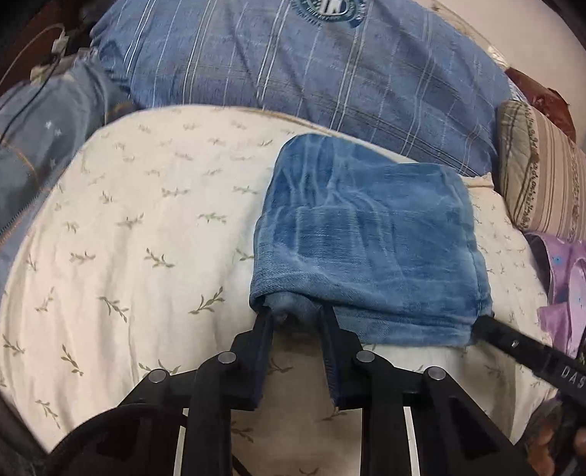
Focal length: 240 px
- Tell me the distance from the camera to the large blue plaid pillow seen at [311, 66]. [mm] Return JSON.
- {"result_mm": 399}
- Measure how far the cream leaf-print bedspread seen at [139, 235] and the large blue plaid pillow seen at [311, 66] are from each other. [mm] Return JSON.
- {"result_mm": 448}
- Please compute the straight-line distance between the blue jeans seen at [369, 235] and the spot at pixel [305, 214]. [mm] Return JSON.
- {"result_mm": 53}
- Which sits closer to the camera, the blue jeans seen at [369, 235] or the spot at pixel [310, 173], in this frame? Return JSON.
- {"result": "blue jeans seen at [369, 235]"}
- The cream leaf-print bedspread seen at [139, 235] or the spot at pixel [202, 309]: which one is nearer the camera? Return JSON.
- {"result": "spot at pixel [202, 309]"}
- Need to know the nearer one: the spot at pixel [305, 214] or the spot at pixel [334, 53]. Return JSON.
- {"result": "spot at pixel [305, 214]"}
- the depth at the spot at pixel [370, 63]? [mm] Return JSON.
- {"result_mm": 394}
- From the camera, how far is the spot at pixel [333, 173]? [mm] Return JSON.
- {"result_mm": 234}
